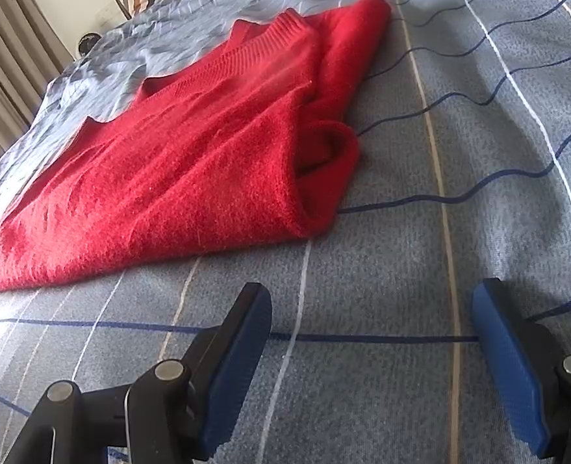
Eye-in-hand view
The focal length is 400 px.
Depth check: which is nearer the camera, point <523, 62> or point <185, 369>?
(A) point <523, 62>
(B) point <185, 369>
B
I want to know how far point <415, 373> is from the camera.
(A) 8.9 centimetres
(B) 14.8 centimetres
A
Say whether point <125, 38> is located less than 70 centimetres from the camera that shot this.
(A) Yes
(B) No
B
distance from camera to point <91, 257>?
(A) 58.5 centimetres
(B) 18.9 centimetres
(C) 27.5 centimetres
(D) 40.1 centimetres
B
